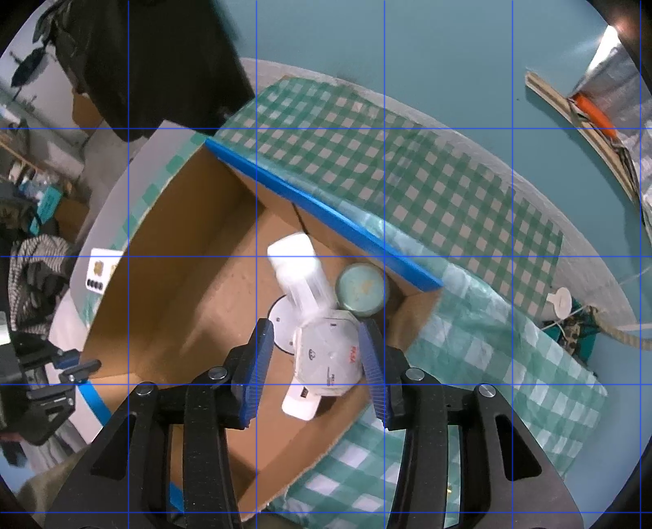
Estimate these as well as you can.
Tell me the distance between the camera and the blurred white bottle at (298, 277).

approx. 18.7 cm

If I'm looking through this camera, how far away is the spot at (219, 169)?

approx. 22.8 cm

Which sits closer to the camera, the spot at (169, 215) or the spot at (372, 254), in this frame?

the spot at (372, 254)

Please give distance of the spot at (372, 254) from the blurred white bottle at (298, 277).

approx. 5.8 cm

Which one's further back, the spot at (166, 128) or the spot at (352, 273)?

the spot at (166, 128)

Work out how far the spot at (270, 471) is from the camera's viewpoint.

approx. 19.3 cm

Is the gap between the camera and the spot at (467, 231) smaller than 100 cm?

yes

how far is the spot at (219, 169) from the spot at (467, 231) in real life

approx. 62.2 cm

